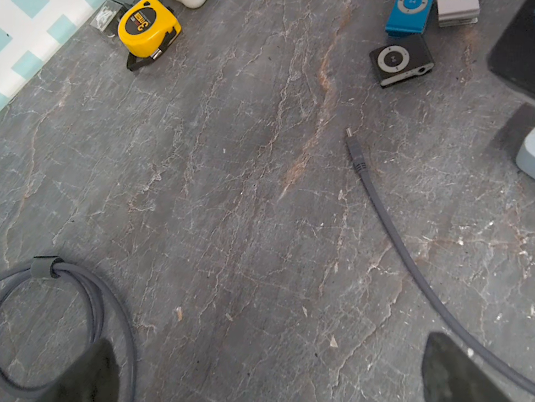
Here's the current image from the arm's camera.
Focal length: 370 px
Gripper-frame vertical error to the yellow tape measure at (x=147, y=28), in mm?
26 up

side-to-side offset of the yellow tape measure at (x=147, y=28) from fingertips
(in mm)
115 left

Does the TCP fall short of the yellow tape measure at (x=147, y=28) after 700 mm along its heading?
no

